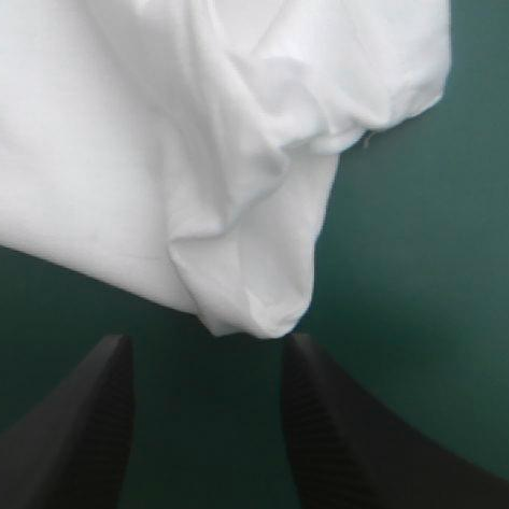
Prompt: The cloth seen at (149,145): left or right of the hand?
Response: Left, no doubt.

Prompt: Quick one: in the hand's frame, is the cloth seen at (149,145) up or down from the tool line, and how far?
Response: Shift 4.4 cm up.

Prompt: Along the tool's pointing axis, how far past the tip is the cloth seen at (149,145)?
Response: 4.5 cm along the approach axis.

